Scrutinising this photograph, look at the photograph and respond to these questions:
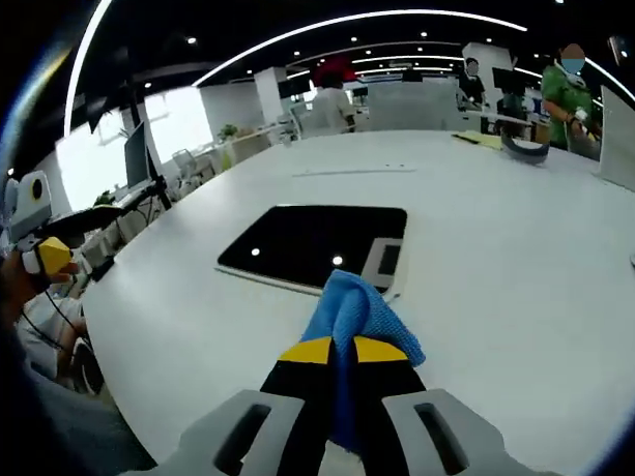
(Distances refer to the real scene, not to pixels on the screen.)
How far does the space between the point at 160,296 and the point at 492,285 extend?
0.41 metres

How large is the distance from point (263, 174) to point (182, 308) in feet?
1.61

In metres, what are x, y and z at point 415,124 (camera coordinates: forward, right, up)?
(0.869, 0.463, 0.549)

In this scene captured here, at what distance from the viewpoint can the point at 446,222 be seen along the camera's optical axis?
244 millimetres

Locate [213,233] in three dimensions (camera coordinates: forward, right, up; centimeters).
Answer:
(36.9, -19.0, 0.9)

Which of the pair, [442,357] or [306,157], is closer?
[442,357]

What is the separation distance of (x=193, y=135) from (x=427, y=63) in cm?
660.3

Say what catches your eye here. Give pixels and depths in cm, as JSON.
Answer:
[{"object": "blue cleaning cloth", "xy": [354, 313], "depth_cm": 12.1}]

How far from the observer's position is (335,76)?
68.35 inches

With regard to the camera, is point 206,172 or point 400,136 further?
point 206,172

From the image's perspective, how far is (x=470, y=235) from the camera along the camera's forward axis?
0.21 meters

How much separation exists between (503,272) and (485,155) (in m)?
0.48

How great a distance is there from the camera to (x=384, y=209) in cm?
29.2

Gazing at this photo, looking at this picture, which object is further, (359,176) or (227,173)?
(227,173)

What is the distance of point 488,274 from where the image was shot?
0.16m

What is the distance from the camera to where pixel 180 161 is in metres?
3.21

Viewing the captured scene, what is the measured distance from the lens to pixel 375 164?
1.594 feet

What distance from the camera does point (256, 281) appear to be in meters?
0.23
